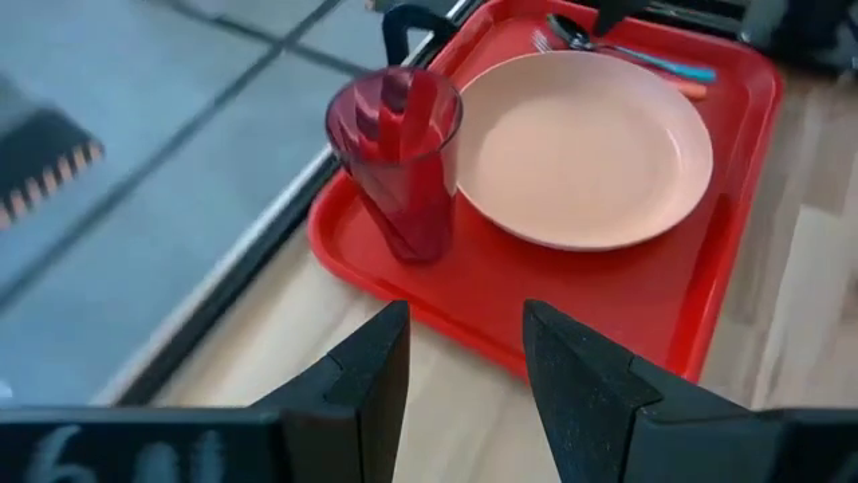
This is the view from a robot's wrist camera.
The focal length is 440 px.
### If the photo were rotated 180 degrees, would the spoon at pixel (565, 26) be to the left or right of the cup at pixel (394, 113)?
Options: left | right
left

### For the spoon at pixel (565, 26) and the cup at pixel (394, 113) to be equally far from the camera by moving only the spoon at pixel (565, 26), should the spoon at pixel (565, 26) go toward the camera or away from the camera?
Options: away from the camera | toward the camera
toward the camera

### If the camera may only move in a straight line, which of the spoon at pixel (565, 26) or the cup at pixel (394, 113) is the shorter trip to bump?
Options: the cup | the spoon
the cup

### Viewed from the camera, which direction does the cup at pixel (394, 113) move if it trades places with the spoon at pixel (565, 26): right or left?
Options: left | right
right

